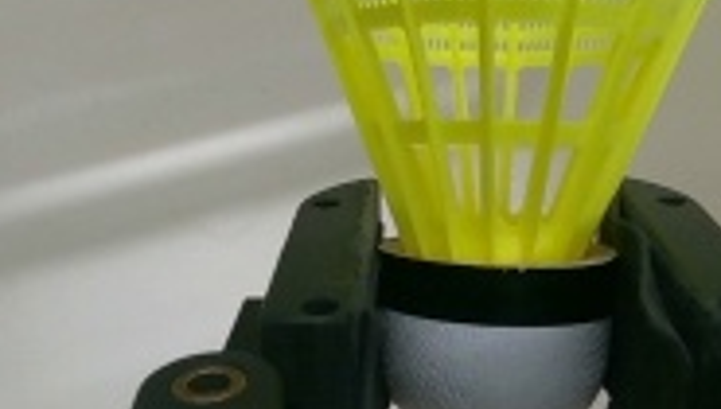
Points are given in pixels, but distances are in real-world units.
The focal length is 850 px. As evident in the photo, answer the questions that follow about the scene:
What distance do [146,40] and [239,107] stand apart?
0.027m

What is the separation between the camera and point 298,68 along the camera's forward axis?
0.225 m

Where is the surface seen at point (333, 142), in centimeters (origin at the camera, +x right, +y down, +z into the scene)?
(-0.7, -1.6, 22.4)

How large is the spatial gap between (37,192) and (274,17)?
0.236 ft

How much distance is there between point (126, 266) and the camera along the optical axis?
8.33 inches

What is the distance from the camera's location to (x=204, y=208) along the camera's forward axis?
0.217m

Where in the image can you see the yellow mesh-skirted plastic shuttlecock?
(504, 72)

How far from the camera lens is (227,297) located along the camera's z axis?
0.693ft

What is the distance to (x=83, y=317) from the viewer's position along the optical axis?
207 mm

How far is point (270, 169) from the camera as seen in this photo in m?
0.221

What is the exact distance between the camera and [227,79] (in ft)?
0.728

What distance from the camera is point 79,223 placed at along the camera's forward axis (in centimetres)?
21.3

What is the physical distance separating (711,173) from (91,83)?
0.167 metres

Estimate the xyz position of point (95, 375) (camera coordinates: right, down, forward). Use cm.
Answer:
(-6.3, 4.1, 20.4)
